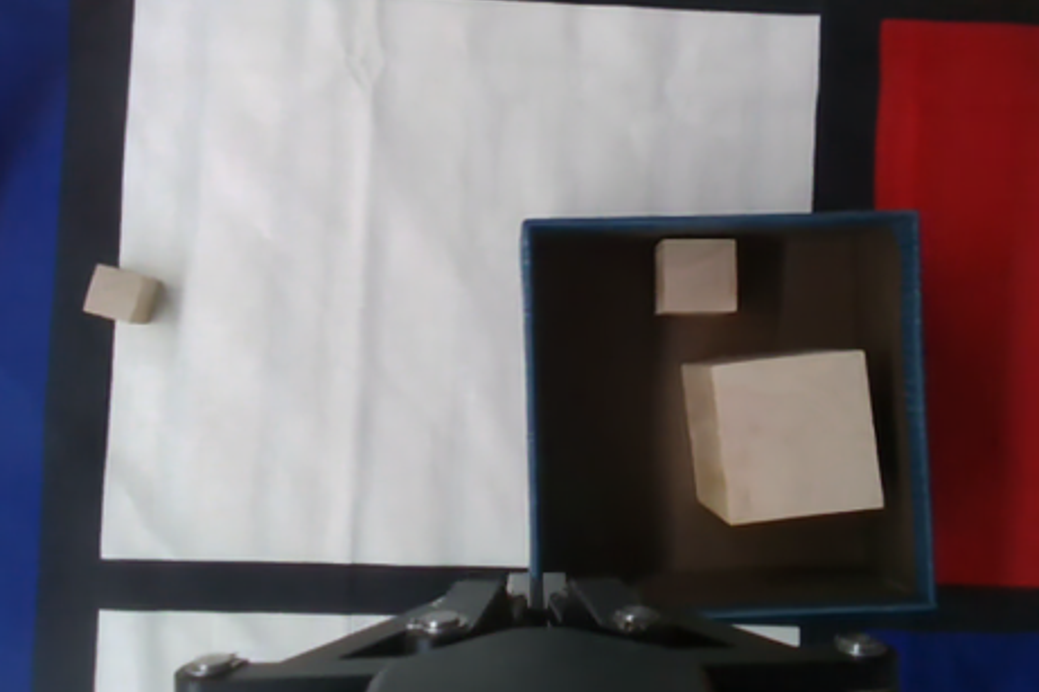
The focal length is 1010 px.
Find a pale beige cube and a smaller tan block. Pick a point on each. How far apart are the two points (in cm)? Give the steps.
Pale beige cube: pixel (783, 438), depth ~ 37.6 cm
Smaller tan block: pixel (697, 273), depth ~ 41.0 cm
Offset across the image ~ 6.8 cm
Depth offset = 41.0 - 37.6 = 3.4 cm
Distance = sqrt(offset across the image**2 + depth offset**2) = sqrt(6.8**2 + 3.4**2) = 7.6 cm
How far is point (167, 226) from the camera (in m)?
0.43
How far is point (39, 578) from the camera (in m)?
0.42
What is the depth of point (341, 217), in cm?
43.4
